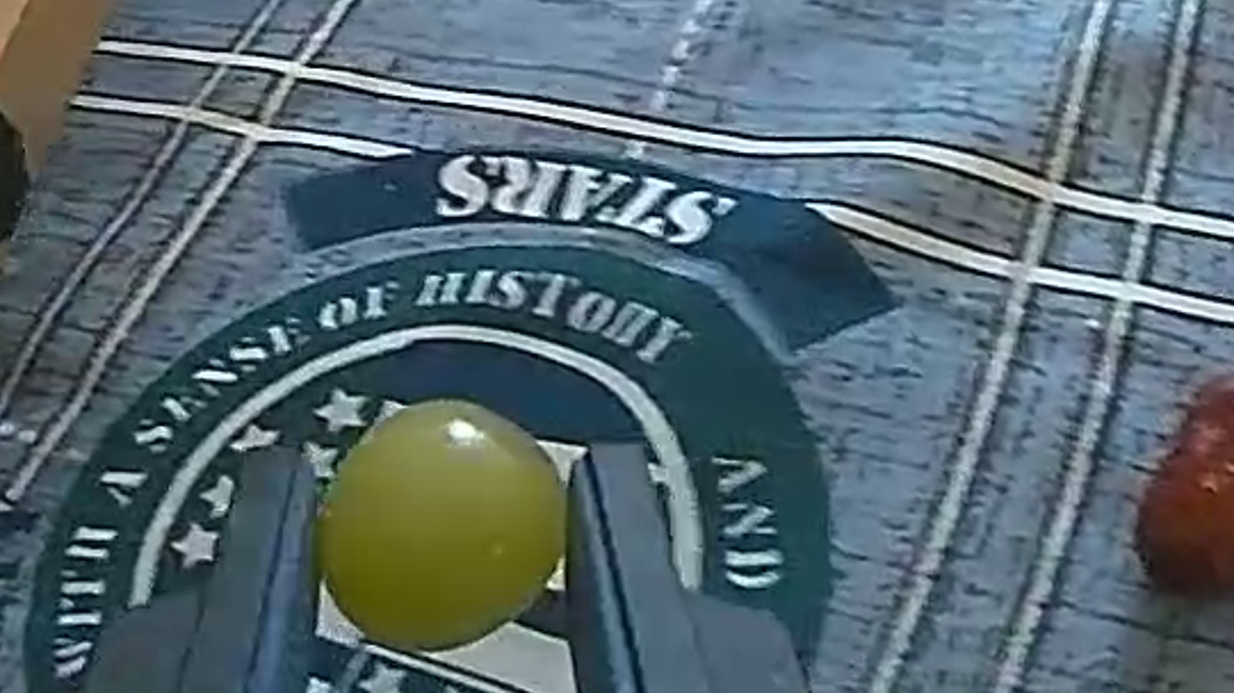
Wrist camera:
**With the photo rotated by two full turns, is the red date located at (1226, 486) to the left or right of the green grape located at (441, 516)?**
Right

**To swap the places of the green grape located at (441, 516) and the red date, which way in the image must the red date move, right or left?**
Left

